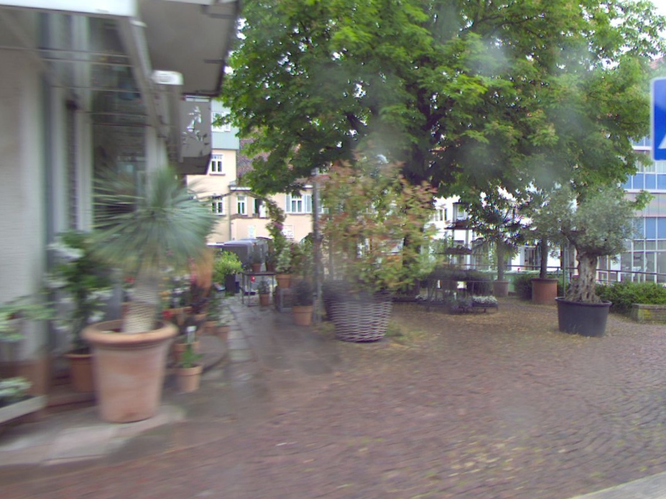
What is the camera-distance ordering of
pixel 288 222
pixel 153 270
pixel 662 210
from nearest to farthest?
pixel 153 270 → pixel 662 210 → pixel 288 222

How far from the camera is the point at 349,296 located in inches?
297

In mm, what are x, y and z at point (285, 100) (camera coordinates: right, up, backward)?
(-1004, 3123, -13537)

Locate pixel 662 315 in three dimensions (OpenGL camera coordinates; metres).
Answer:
(6.97, -1.36, -12.29)

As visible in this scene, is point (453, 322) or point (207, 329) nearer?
point (207, 329)

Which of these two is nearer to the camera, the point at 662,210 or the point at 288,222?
the point at 662,210

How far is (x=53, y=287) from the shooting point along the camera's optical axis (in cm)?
512

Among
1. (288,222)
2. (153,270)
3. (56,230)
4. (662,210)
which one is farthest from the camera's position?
(288,222)

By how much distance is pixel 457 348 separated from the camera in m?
7.46

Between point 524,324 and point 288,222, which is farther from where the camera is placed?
point 288,222

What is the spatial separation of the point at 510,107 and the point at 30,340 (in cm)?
940

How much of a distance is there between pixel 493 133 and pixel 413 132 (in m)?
2.22

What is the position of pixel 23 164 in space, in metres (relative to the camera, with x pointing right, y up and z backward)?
(-2.30, 0.61, -4.87)

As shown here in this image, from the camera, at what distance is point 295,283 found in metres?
9.16

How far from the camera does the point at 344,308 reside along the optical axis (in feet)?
24.9

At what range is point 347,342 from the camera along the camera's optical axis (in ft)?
24.7

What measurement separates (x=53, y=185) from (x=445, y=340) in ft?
15.8

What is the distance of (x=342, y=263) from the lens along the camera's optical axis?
7556 mm

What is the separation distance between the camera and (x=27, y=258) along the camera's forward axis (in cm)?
496

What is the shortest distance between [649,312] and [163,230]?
36.4 ft

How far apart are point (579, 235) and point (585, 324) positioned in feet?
4.73

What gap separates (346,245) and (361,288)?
23.3 inches

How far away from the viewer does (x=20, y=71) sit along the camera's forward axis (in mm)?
4863
